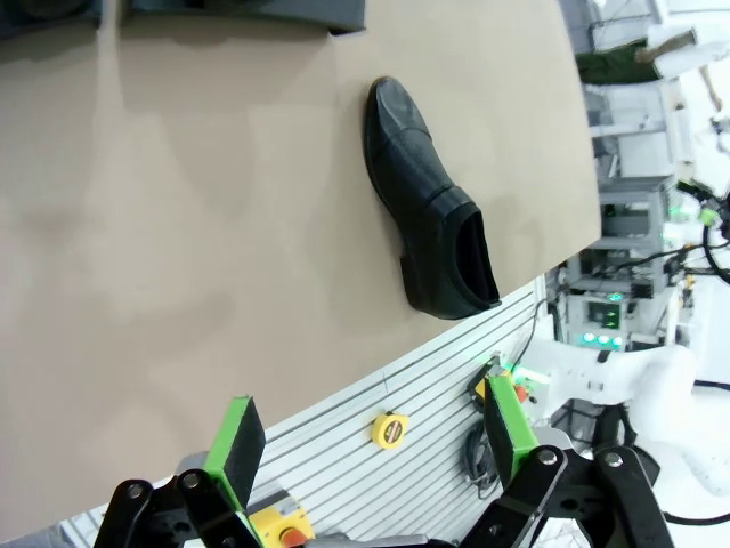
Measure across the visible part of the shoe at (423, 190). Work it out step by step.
True span ≈ 27.4 cm
Edges: (388, 76), (463, 318)
Span in the image = √((463 - 388)² + (318 - 76)²) = 253 px
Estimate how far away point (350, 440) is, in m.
0.625
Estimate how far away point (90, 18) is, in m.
0.203
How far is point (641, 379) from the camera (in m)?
0.674
